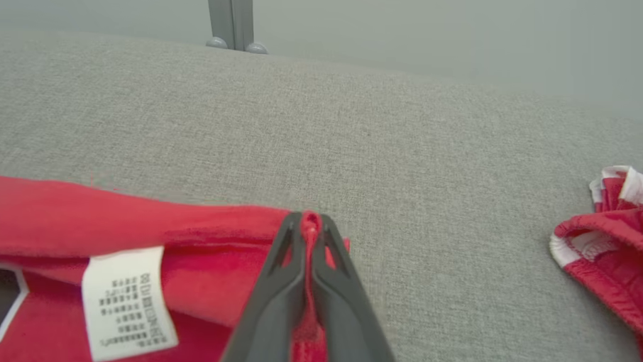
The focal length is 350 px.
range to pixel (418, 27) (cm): 58.5
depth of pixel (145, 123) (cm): 23.4
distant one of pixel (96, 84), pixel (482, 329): pixel (96, 84)
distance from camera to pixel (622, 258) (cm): 19.0
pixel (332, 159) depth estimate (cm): 23.2
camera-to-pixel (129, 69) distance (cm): 28.5
